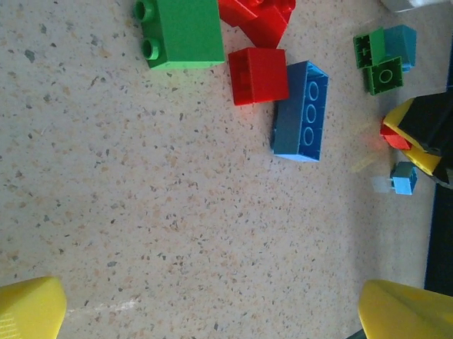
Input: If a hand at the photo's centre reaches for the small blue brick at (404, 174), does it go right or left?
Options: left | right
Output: right
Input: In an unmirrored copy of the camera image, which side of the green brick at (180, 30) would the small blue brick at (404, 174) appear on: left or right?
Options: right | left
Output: right
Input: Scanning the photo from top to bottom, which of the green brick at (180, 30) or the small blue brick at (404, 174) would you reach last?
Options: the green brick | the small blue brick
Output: the small blue brick
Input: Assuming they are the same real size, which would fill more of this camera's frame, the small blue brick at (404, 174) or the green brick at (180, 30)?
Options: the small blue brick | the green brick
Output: the green brick
